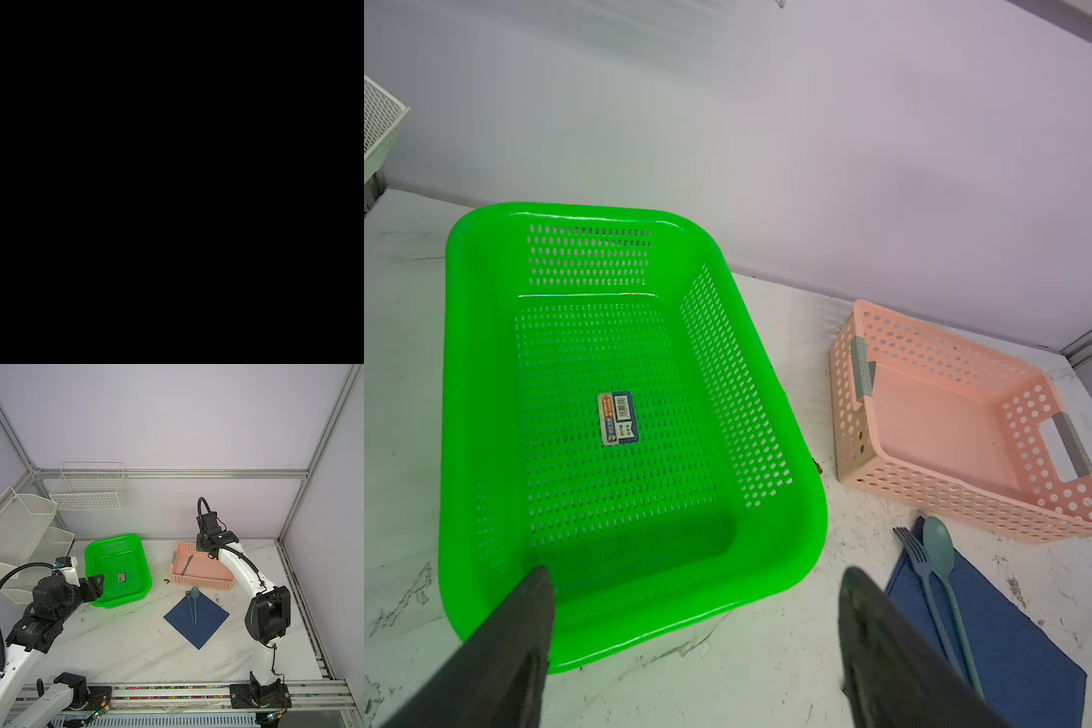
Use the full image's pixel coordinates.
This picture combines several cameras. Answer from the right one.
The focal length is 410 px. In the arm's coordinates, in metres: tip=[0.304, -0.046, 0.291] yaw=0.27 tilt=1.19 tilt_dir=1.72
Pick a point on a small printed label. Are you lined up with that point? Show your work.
Small printed label: at (615, 417)
Spot straight below the gripper: (587, 689)
Gap right in the picture ≈ -0.006 m (as if seen from straight overhead; perspective puts the point's pixel right of the landing spot)
Gap up in the picture ≈ 0.204 m
Picture right, in the arm's axes = (cos(yaw), sin(yaw)) = (cos(0.27), sin(0.27)) = (0.964, 0.267)
Picture up, in the arm's axes = (-sin(yaw), cos(yaw)) = (-0.267, 0.964)
Move = gap right × picture right + gap up × picture up = -0.006 × (0.964, 0.267) + 0.204 × (-0.267, 0.964) = (-0.060, 0.195) m
Goal = tip + move = (0.304, -0.046) + (-0.060, 0.195) = (0.244, 0.149) m
Length of the move = √((-0.060)² + 0.195²) = 0.204 m
Lined up (within 0.02 m)? 0.204 ≥ 0.02, so no
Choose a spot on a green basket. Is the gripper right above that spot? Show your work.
Green basket: at (470, 389)
Spot straight below the gripper: (587, 689)
Gap right in the picture ≈ -0.116 m
Gap up in the picture ≈ 0.154 m
Picture right, in the arm's axes = (cos(yaw), sin(yaw)) = (cos(0.27), sin(0.27)) = (0.964, 0.267)
Picture up, in the arm's axes = (-sin(yaw), cos(yaw)) = (-0.267, 0.964)
Move = gap right × picture right + gap up × picture up = -0.116 × (0.964, 0.267) + 0.154 × (-0.267, 0.964) = (-0.153, 0.117) m
Goal = tip + move = (0.304, -0.046) + (-0.153, 0.117) = (0.151, 0.071) m
Length of the move = √((-0.153)² + 0.117²) = 0.193 m
Lined up (within 0.02 m)? 0.193 ≥ 0.02, so no
